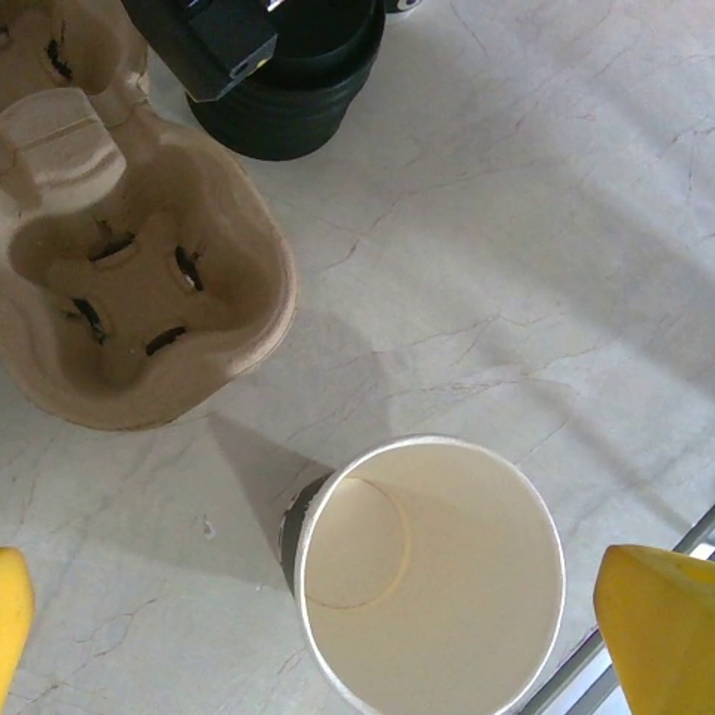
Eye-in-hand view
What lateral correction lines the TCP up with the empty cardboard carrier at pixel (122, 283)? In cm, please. Left: 8.0 centimetres
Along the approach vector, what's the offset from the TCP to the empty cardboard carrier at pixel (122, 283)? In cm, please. 17.2 centimetres
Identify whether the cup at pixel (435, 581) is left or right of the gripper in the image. Right
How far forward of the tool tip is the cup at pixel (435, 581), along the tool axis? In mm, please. 115 millimetres
